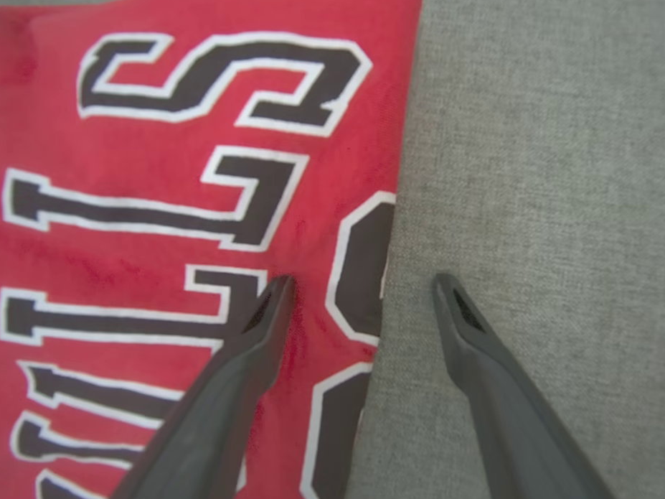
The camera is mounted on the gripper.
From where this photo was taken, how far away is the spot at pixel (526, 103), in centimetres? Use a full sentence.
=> From the lens, the spot at pixel (526, 103) is about 9.9 centimetres away.
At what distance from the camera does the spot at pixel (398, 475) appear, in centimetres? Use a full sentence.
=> From the viewpoint of this photo, the spot at pixel (398, 475) is 9.4 centimetres away.
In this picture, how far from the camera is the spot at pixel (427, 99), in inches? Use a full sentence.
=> The spot at pixel (427, 99) lies at roughly 4.2 inches from the camera.
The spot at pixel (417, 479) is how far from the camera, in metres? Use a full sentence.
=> The spot at pixel (417, 479) lies at roughly 0.093 metres from the camera.
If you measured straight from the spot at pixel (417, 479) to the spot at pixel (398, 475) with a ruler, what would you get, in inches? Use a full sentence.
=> The spot at pixel (417, 479) and the spot at pixel (398, 475) sit about 0.2 inches from each other.
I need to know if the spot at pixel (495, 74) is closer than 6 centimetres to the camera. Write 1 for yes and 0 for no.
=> 0
